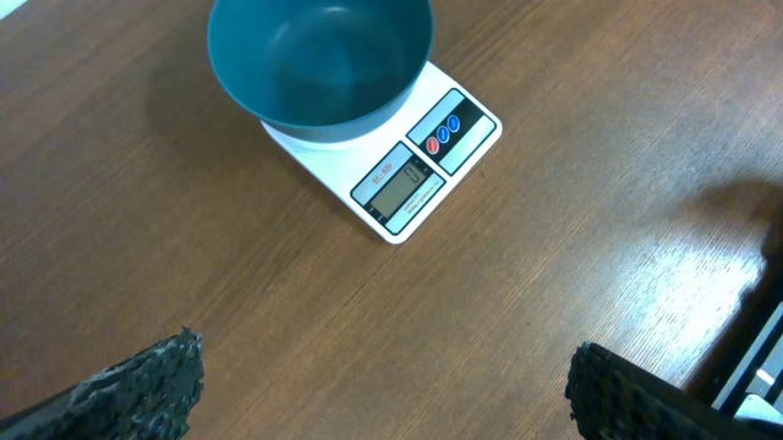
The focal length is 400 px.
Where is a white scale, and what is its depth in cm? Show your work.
Location: (393, 170)
Edges: (329, 188), (438, 69)
Apparent span = √((438 − 329)² + (188 − 69)²) = 161 px
Physical span ≈ 15.2 cm
Distance = focal length × physical span / apparent span = 400 × 15.2 / 161 = 37.8 cm
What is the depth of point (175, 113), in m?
0.393
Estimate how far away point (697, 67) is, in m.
0.395
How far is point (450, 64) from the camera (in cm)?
40.0
